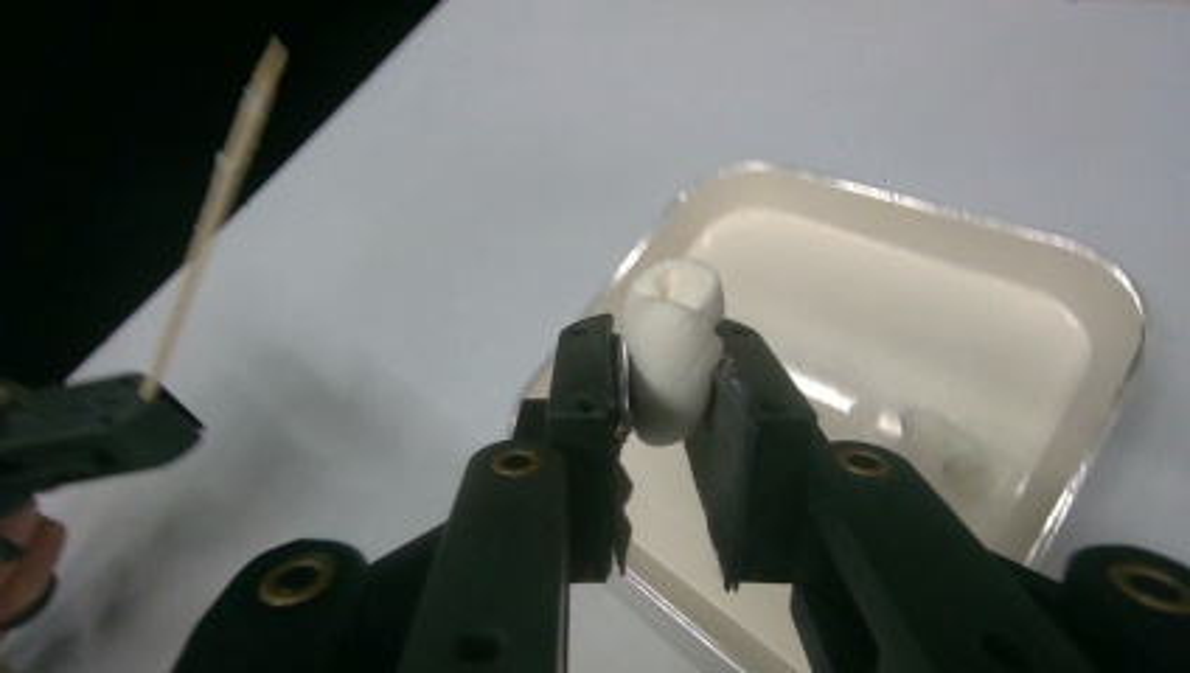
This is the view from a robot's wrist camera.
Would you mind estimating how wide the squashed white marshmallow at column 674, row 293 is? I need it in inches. Approximately 0.5 in.
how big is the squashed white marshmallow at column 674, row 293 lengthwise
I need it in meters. 0.029 m.
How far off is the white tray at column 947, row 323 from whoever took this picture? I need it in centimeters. That's 19.3 cm.
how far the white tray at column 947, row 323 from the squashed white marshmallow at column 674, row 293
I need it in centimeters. Close to 13.9 cm.
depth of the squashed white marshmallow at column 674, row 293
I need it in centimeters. The squashed white marshmallow at column 674, row 293 sits about 9.5 cm away.
